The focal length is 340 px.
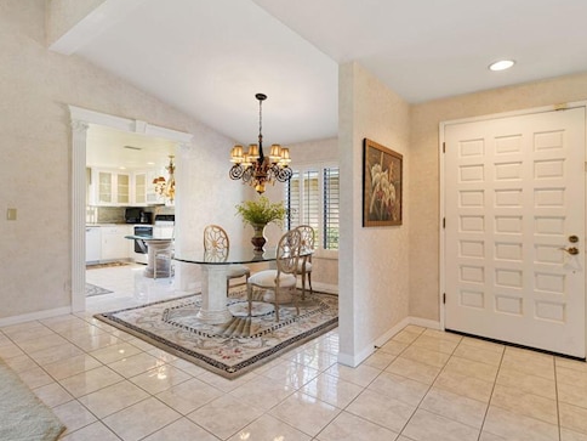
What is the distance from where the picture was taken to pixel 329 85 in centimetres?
405

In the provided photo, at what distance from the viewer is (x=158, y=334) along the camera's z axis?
10.8 feet

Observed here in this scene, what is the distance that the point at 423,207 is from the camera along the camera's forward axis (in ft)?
12.8

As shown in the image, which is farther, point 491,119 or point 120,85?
point 120,85

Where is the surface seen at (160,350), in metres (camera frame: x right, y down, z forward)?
(-1.20, 1.16, 2.98)

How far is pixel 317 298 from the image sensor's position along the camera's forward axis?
16.5 ft

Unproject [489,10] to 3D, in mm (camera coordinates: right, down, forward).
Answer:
(1192, -1293, 2221)

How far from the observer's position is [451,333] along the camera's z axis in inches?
146

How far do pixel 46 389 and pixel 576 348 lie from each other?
422 centimetres

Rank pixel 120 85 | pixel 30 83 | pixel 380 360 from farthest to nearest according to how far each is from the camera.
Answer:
pixel 120 85 → pixel 30 83 → pixel 380 360

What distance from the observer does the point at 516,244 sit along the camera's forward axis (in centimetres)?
341

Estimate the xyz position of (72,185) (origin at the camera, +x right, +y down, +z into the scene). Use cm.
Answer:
(-269, -43, 391)

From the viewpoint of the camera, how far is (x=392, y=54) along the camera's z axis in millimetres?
2776

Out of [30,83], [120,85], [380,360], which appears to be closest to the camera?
[380,360]

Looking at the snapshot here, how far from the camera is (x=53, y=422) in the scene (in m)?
1.88

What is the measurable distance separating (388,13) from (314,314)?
3.15m

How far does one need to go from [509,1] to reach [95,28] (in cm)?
353

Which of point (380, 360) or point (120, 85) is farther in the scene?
point (120, 85)

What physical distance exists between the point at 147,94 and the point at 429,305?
179 inches

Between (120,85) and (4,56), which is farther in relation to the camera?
(120,85)

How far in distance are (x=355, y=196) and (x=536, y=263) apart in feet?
5.97

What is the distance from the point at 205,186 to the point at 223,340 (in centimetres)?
299

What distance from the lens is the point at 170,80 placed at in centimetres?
431
